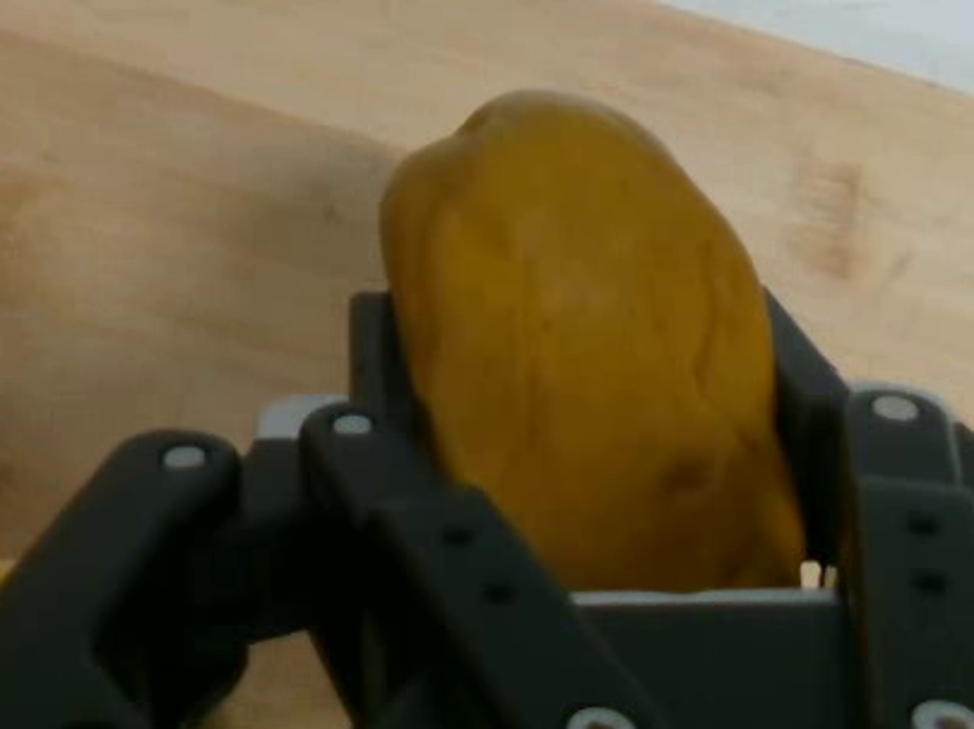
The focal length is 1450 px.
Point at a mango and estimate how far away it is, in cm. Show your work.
Pixel: (592, 338)
Opposite edges: (412, 379), (768, 320)
Apparent span = sqrt((768 - 412)^2 + (379 - 320)^2) = 361 px
Real span: about 4.1 cm
Depth = focal length * real span / apparent span = 1450 * 4.1 / 361 = 16.5 cm
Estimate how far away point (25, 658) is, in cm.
10.9
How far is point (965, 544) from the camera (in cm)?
11.3
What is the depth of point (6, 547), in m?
0.226
